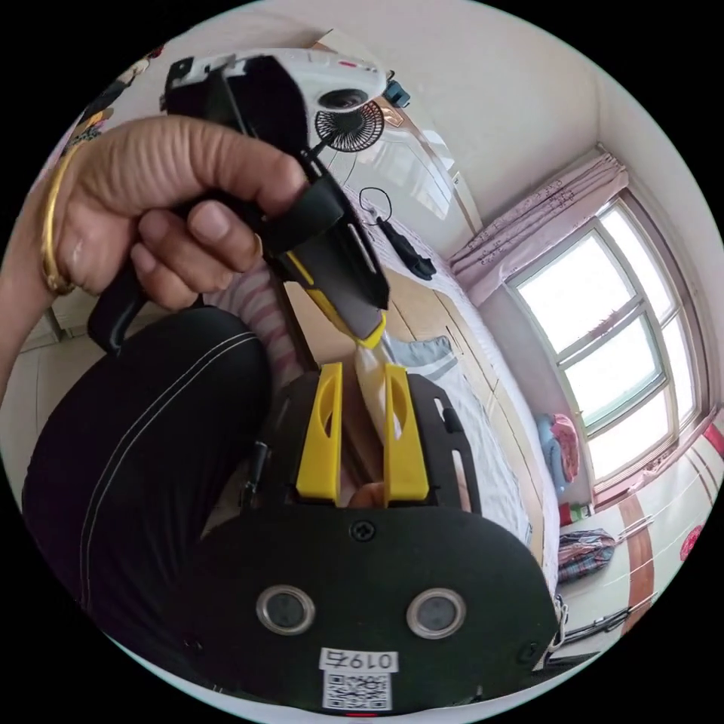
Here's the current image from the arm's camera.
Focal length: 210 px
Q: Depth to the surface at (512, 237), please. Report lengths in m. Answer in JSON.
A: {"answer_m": 2.29}
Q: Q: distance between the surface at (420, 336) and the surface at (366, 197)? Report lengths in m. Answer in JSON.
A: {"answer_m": 1.41}
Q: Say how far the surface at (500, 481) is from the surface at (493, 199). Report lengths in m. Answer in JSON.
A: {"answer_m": 3.40}
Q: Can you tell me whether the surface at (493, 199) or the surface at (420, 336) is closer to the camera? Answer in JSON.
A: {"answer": "surface at (420, 336)"}
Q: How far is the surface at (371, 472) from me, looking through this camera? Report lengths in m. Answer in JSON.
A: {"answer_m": 0.30}
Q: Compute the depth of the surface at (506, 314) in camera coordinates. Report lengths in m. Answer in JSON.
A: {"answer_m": 2.74}
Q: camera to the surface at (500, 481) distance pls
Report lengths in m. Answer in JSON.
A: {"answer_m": 0.60}
